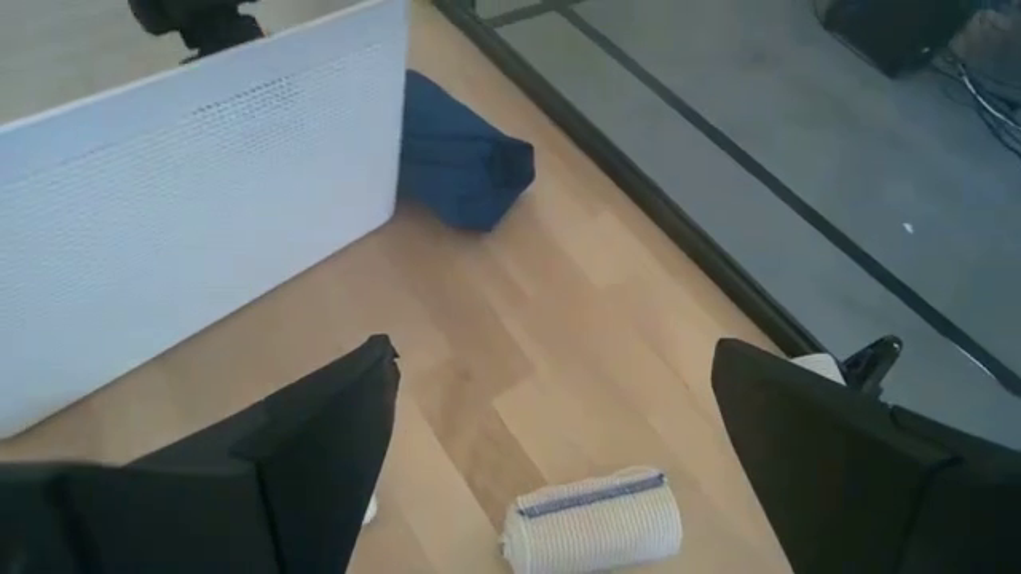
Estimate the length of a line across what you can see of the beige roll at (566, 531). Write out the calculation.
Physical size ≈ 11.2 cm
Edge pixels: (502, 546), (676, 506)
Apparent size = √((676 − 502)² + (546 − 506)²) = 179 px
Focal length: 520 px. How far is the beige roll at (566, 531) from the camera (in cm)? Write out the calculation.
Distance = focal length × physical size ÷ apparent size = 520 × 11.2 ÷ 179 = 32.5 cm
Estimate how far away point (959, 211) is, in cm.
185.4
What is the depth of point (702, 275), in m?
0.48
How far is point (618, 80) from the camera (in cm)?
202.9
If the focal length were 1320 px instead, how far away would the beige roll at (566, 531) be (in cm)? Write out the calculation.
Distance = focal length × physical size ÷ apparent size = 1320 × 11.2 ÷ 179 = 82.6 cm
